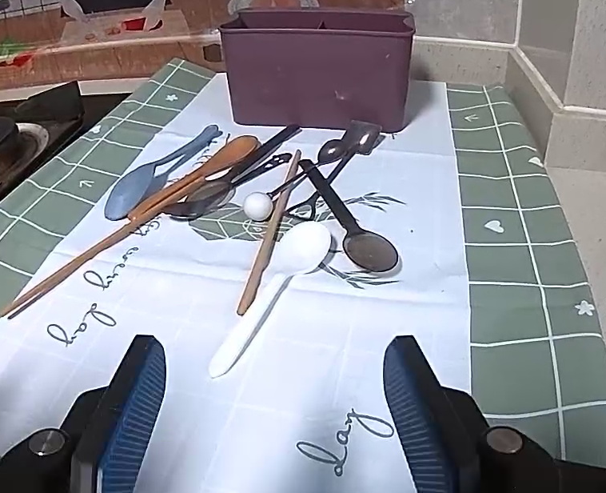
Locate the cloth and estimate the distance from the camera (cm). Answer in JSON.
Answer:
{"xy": [508, 250], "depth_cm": 32.7}

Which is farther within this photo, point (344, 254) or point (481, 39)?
point (481, 39)

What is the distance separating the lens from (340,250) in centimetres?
34.1

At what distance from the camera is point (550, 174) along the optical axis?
0.41 metres

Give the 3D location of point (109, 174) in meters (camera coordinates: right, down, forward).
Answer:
(-0.179, -0.065, 0.427)

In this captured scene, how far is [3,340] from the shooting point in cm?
27.4

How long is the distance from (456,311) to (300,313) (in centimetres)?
9.6

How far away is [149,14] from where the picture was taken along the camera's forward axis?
59.8 cm

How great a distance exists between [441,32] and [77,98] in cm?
44.8

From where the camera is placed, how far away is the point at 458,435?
0.259 ft

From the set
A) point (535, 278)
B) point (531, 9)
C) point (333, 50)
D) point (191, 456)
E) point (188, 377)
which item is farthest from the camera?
point (531, 9)

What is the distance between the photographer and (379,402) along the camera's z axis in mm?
245

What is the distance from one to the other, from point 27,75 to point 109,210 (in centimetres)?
46.1

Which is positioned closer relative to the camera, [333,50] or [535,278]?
[535,278]

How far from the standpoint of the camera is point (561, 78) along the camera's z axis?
40.1 centimetres

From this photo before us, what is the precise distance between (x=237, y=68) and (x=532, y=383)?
0.38 m

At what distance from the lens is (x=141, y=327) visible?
11.38 inches

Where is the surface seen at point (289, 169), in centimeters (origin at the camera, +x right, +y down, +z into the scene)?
(-1.1, -6.7, 42.4)
